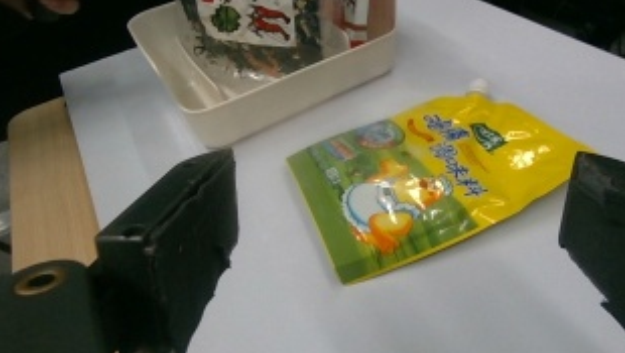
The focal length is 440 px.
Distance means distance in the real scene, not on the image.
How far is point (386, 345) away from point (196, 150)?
9.87 inches

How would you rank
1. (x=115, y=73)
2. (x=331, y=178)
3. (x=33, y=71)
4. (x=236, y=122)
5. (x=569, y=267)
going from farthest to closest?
(x=33, y=71) → (x=115, y=73) → (x=236, y=122) → (x=331, y=178) → (x=569, y=267)

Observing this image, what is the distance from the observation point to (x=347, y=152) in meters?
0.346

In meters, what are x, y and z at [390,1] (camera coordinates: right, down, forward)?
(0.077, -0.173, 0.420)

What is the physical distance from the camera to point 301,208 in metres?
0.342

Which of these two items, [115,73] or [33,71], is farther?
[33,71]

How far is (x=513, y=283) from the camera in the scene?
266 millimetres

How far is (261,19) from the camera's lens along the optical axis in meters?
0.398

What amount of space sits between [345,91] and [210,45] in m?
0.142

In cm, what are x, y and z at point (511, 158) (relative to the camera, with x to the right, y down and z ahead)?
(15.2, -1.4, 32.1)

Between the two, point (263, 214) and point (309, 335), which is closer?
point (309, 335)

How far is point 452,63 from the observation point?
1.472 feet

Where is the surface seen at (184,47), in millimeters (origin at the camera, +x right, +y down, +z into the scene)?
(-131, -134, 461)

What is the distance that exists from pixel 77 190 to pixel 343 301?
287 millimetres

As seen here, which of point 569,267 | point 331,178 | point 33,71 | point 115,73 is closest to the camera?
point 569,267

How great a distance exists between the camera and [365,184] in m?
0.317

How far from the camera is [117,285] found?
67 mm

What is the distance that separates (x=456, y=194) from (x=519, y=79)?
0.187 m

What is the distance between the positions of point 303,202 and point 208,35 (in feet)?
0.674

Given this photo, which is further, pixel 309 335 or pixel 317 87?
pixel 317 87

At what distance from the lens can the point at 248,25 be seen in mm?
407

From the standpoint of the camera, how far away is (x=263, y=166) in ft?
1.261

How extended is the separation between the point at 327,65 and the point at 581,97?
0.774 feet
